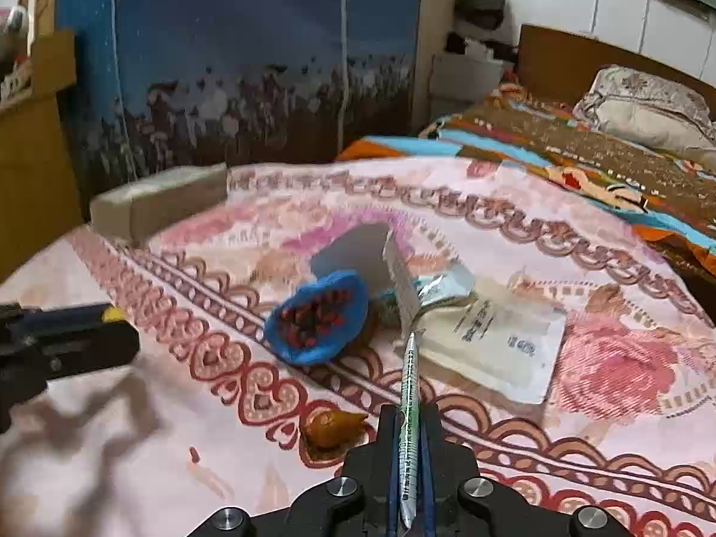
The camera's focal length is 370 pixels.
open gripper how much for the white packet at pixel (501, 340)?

0.060m

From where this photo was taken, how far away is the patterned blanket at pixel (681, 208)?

0.765m

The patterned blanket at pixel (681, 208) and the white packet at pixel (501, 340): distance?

0.992m

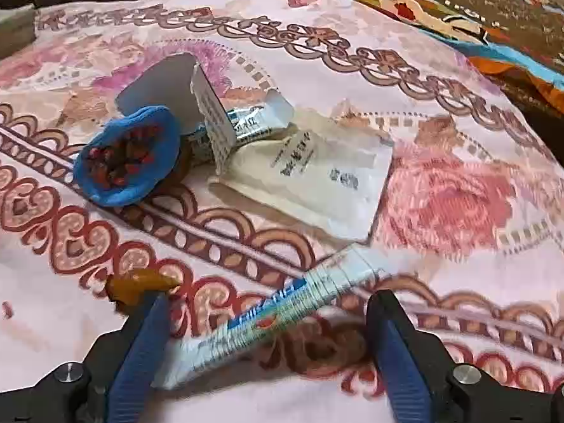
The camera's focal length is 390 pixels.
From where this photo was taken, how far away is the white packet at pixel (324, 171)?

0.166m

